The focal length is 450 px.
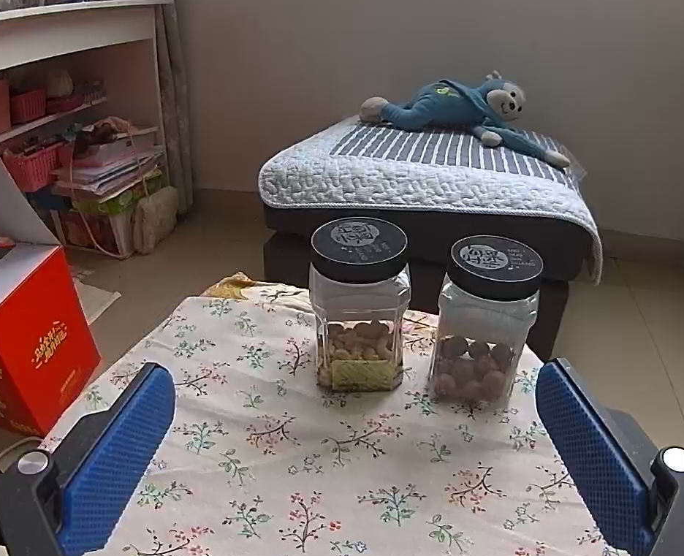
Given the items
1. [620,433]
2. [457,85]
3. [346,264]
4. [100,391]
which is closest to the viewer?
[620,433]

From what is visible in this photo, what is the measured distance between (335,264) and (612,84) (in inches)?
42.48

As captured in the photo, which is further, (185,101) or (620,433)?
(185,101)

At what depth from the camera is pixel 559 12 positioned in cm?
93.4

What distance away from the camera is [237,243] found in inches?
52.05

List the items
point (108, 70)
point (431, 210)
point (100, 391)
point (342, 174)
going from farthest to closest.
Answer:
1. point (108, 70)
2. point (342, 174)
3. point (431, 210)
4. point (100, 391)

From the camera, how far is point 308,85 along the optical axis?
3.995 ft

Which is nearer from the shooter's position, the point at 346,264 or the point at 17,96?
the point at 346,264

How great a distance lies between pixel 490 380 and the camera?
433 mm

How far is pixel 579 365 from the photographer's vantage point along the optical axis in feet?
2.773

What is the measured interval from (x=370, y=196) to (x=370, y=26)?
2.217 ft

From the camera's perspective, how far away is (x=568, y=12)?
925 mm

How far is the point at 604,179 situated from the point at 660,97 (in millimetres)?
305

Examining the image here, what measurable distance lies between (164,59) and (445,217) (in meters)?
1.046

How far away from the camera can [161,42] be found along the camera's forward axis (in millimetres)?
1151

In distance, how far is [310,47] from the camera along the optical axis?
45.52 inches

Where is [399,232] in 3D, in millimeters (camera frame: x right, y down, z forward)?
(56, -44, 434)

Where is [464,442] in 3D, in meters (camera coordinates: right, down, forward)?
(0.117, 0.161, 0.407)

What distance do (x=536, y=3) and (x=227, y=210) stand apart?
1.151m

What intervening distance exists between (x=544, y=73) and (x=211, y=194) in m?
1.107

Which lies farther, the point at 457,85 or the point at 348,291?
the point at 457,85

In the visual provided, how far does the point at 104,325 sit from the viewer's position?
0.979 metres

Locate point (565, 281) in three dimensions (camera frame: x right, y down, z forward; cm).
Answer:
(36.4, 1.1, 67.4)
